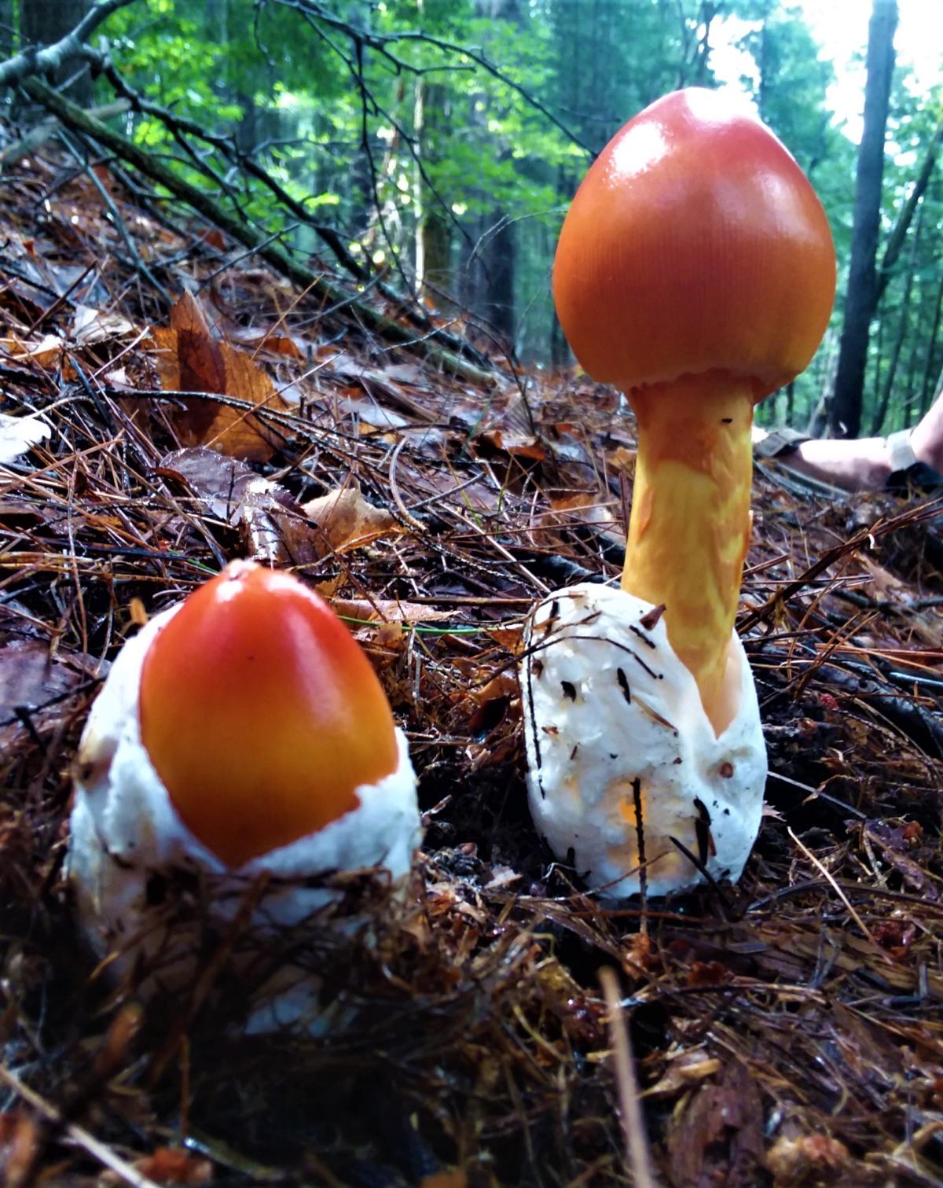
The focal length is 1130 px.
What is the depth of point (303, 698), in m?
0.155
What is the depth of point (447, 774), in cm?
24.5
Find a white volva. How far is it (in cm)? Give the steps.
Location: (170, 853)
Edges: (74, 803), (355, 921)
Size in pixels = sqrt((355 - 74)**2 + (921 - 803)**2) = 305 px
Real size ~ 4.2 cm
Distance = focal length * real size / size in pixels = 1130 * 4.2 / 305 = 15.6 cm
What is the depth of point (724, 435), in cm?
21.9
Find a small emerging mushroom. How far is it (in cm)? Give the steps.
Location: (689, 374)
Edges: (629, 891), (713, 95)
Size in pixels = sqrt((713 - 629)**2 + (891 - 95)**2) = 800 px
Real size ~ 15.2 cm
Distance = focal length * real size / size in pixels = 1130 * 15.2 / 800 = 21.5 cm
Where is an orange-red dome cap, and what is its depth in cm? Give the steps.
Location: (694, 252)
Edges: (684, 373), (706, 90)
Size in pixels = sqrt((706 - 684)**2 + (373 - 90)**2) = 284 px
Real size ~ 5.0 cm
Distance = focal length * real size / size in pixels = 1130 * 5.0 / 284 = 19.9 cm
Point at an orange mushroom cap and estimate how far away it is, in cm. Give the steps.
Location: (260, 714)
Edges: (236, 562), (284, 845)
Size in pixels = sqrt((284 - 236)**2 + (845 - 562)**2) = 287 px
Real size ~ 3.9 cm
Distance = focal length * real size / size in pixels = 1130 * 3.9 / 287 = 15.4 cm
